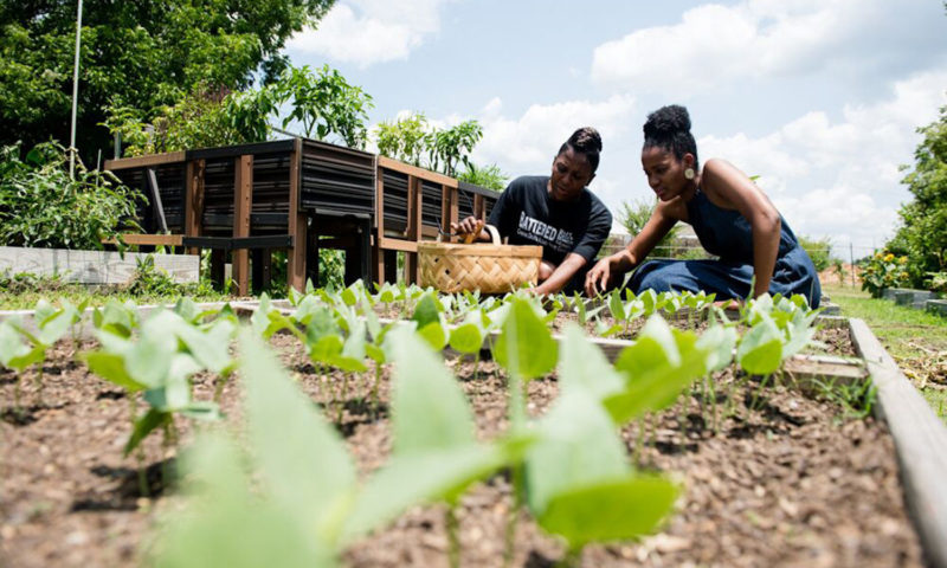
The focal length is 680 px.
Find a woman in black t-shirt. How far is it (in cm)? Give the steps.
Pixel: (555, 214)
Opposite edges: (534, 290), (584, 128)
Span in the image = √((584 - 534)² + (290 - 128)²) = 170 px
Actual span ≈ 63.5 cm
Distance = focal length × actual span / span in the image = 680 × 63.5 / 170 = 254.0 cm
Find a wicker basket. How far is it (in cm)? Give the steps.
Pixel: (477, 265)
Opposite edges: (418, 266), (539, 265)
Span in the image = √((539 - 418)² + (266 - 265)²) = 121 px
Actual span ≈ 35.3 cm
Distance = focal length × actual span / span in the image = 680 × 35.3 / 121 = 198.4 cm
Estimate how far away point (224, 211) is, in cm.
268.5
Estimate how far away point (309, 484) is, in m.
0.61
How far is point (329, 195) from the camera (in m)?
2.52
